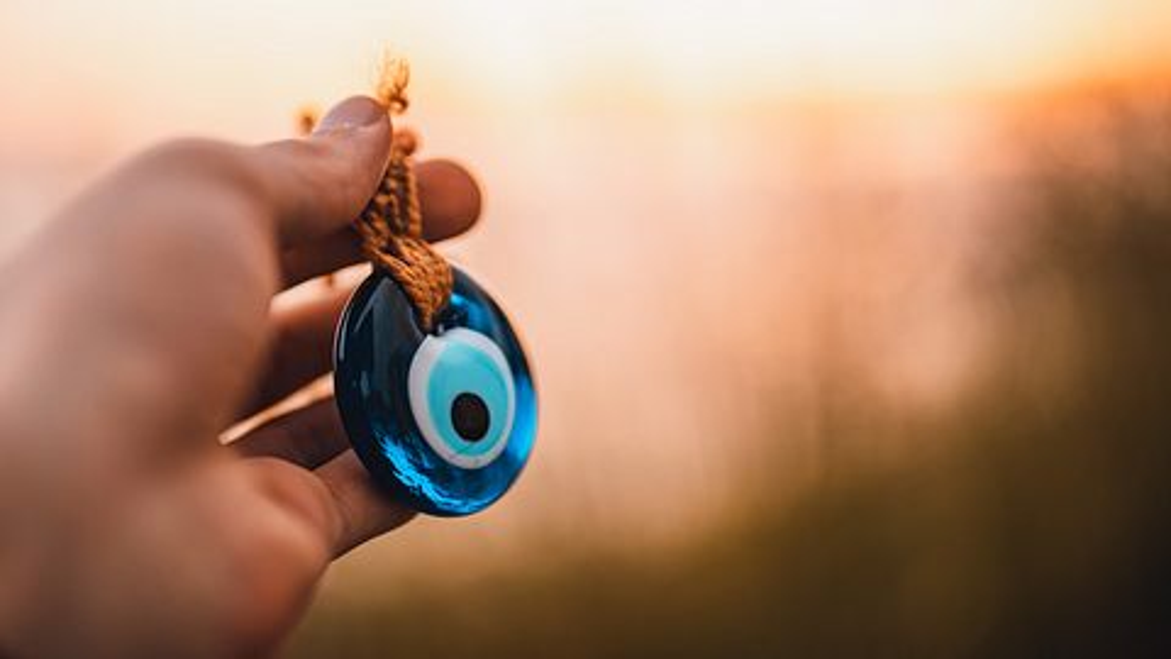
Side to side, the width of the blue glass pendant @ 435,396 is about 0.06 m.
